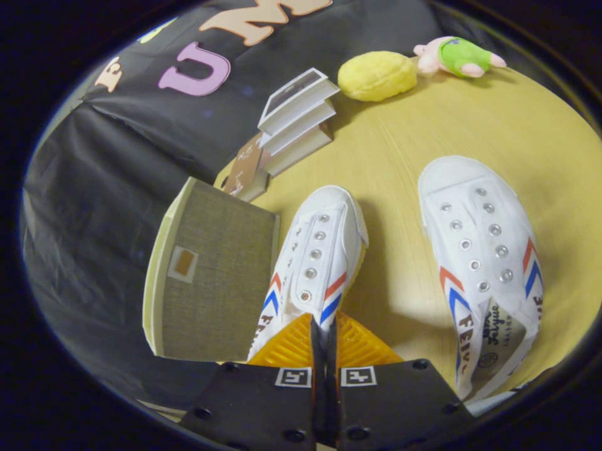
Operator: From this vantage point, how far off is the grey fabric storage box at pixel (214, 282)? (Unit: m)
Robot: 0.23 m
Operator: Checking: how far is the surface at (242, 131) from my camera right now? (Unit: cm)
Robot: 83 cm
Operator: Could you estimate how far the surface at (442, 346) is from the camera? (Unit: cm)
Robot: 12 cm
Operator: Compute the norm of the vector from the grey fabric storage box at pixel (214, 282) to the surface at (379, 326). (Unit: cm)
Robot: 20 cm
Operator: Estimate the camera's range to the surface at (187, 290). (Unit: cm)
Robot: 20 cm
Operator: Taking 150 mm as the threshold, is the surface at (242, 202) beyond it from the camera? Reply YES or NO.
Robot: YES
